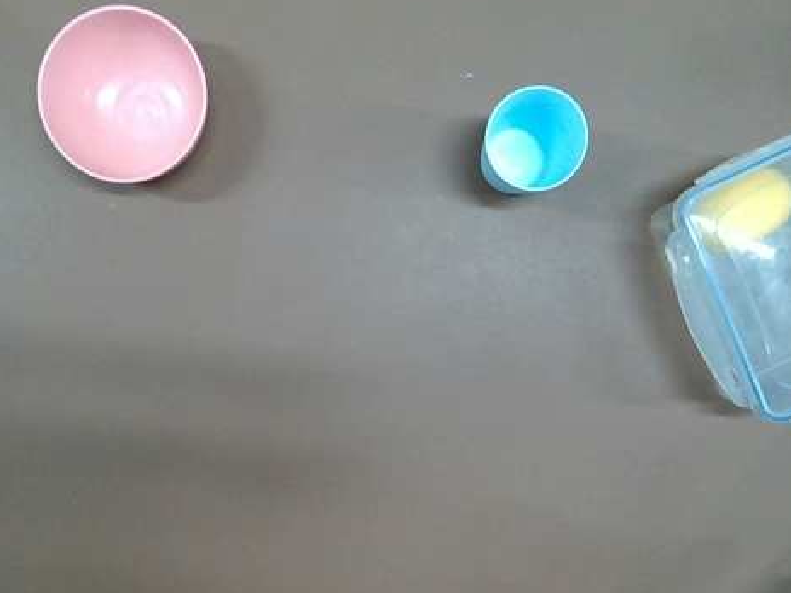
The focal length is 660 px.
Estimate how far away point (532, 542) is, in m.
0.613
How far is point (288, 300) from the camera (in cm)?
58.7
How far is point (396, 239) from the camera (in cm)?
57.9
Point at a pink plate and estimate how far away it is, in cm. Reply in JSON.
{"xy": [121, 84], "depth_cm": 55.3}
